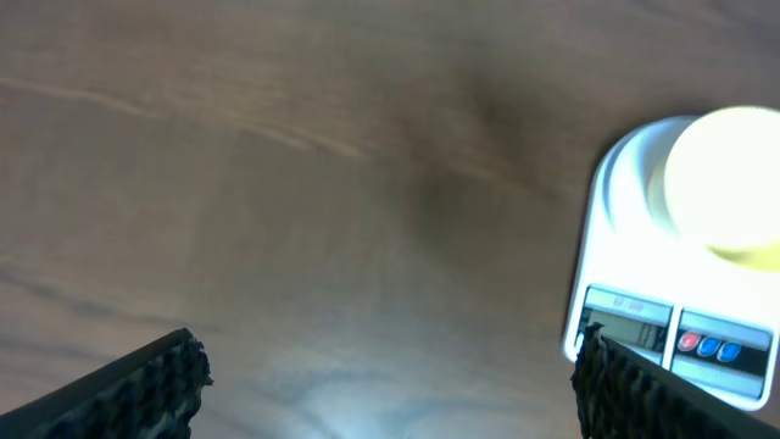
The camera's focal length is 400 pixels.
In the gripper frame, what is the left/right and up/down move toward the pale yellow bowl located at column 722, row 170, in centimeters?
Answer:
Move 25.8 cm right and 2.8 cm down.
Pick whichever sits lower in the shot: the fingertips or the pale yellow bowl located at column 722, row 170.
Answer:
The fingertips are lower in the shot.
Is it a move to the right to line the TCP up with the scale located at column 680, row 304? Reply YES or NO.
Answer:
YES.
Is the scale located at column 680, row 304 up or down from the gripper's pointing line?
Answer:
The gripper should go down.
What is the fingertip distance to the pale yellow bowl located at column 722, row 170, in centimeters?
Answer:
My estimate: 34.2 cm.
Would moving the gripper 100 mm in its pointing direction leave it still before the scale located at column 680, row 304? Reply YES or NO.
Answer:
YES.
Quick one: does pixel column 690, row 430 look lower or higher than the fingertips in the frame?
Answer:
Pixel column 690, row 430 is lower in the frame.
